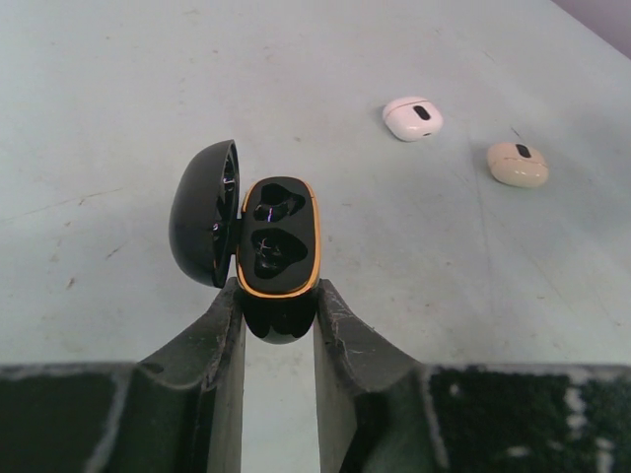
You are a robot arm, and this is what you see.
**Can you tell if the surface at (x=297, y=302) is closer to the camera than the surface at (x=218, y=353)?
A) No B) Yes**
A) No

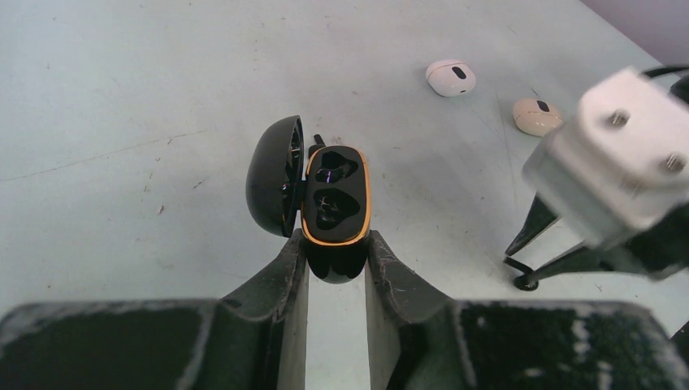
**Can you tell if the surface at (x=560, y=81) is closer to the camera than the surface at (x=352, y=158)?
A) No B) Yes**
A) No

